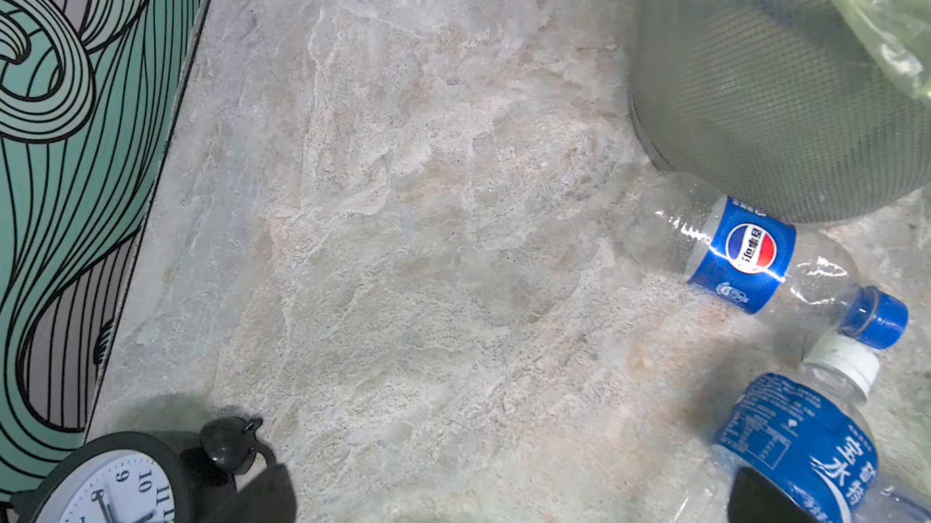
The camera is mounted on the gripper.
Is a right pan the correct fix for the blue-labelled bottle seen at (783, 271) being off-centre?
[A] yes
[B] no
A
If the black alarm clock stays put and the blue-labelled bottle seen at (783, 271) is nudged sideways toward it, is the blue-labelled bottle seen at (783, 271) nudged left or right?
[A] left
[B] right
A
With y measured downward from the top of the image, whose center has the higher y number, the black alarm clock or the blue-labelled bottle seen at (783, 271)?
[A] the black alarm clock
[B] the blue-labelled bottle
A
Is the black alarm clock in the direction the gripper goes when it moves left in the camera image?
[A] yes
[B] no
A
